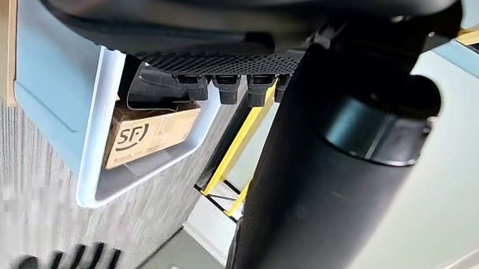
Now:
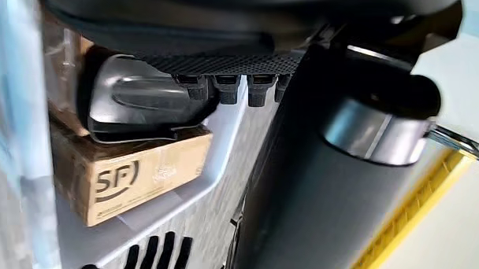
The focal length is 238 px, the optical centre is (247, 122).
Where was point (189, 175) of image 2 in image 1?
[178, 139]
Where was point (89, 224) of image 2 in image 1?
[107, 167]
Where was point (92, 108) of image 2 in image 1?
[127, 84]
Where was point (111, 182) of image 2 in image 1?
[128, 137]
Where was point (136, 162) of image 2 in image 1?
[147, 124]
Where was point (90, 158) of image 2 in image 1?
[118, 118]
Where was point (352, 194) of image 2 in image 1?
on the gripper
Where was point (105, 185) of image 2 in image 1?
[124, 139]
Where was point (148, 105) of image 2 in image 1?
[161, 83]
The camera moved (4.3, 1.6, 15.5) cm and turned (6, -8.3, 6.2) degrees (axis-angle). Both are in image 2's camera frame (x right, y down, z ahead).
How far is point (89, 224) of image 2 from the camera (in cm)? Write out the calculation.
Same point in image 1: (107, 167)
Lens distortion: small
With the camera's turn undone = (107, 167) rotated by (-6, 8.3, -6.2) degrees = (153, 202)
Shift in x = 153 - 89 = 64 px
Pixels from centre = 153 - 247 = -94 px
Depth = (focal length · move right - pixels from centre · move ahead) / shift = (238 · 4.3 - (-94) · 15.5) / 64 = (1023.4 - (-1457)) / 64 = 2480.4 / 64 = 38.8 cm
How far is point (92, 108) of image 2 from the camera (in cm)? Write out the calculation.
Same point in image 1: (127, 84)
Lens distortion: small
With the camera's turn undone = (127, 84) rotated by (-6, 8.3, -6.2) degrees = (166, 121)
Shift in x = 166 - 92 = 74 px
Pixels from centre = 166 - 247 = -81 px
Depth = (focal length · move right - pixels from centre · move ahead) / shift = (238 · 4.3 - (-81) · 15.5) / 74 = (1023.4 - (-1255.5)) / 74 = 2278.9 / 74 = 30.8 cm
